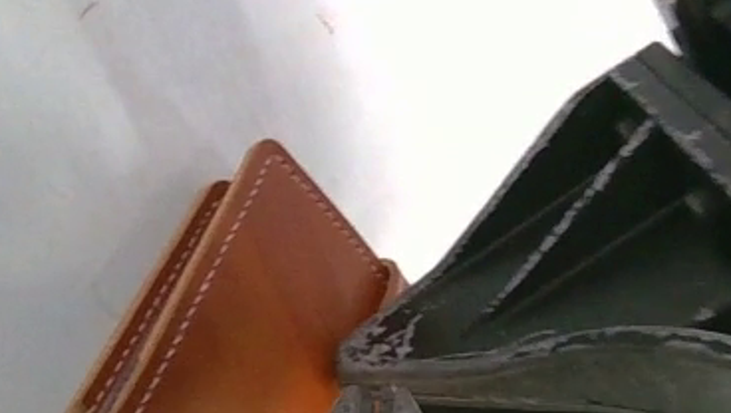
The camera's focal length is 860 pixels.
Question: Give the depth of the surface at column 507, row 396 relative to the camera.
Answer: about 0.140 m

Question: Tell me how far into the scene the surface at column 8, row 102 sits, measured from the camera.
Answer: about 0.150 m

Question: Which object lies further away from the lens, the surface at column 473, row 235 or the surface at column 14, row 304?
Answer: the surface at column 473, row 235

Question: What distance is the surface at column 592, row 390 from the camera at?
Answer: about 0.126 m

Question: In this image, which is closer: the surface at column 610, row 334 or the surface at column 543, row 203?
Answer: the surface at column 610, row 334

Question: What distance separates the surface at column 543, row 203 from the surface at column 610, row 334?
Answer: about 0.050 m

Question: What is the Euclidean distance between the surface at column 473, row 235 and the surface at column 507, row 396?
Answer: about 0.037 m

